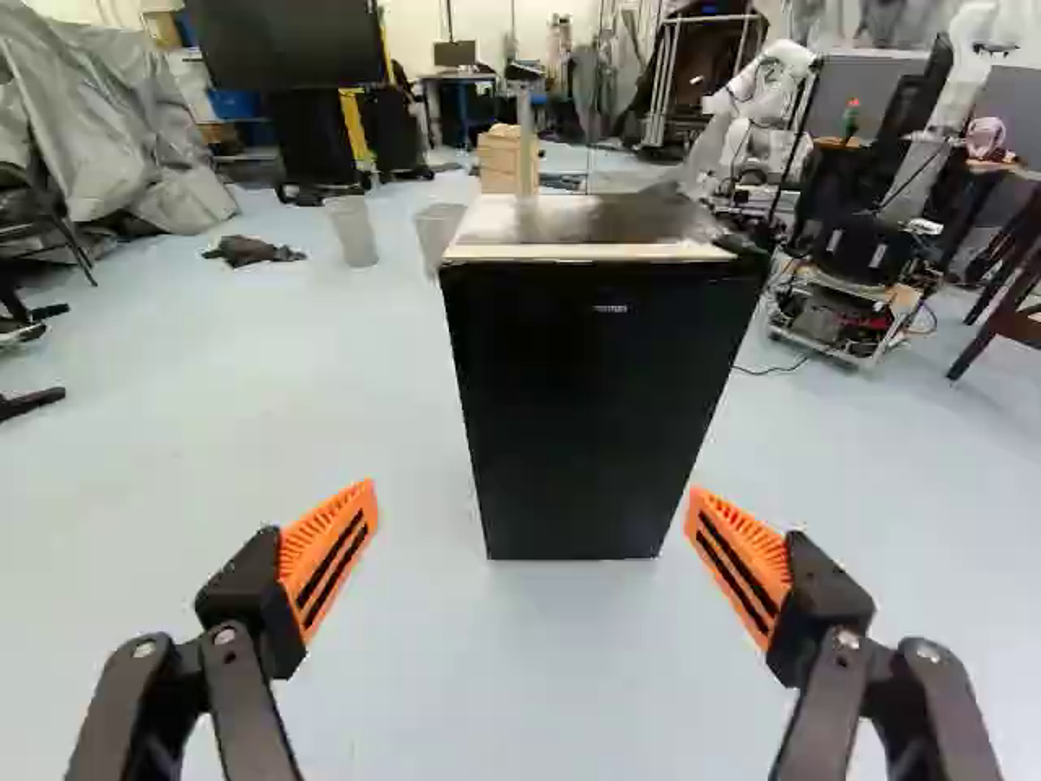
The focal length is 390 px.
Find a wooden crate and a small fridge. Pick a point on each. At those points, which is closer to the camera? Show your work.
Wooden crate: at (500, 160), depth ≈ 332.3 cm
Small fridge: at (602, 391), depth ≈ 67.1 cm
Compare the depths: 67.1 < 332.3
Closer to the camera: small fridge
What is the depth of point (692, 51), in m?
4.356
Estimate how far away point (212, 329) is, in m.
1.986
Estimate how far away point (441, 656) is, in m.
0.848
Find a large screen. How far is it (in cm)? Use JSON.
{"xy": [290, 41], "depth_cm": 298.6}
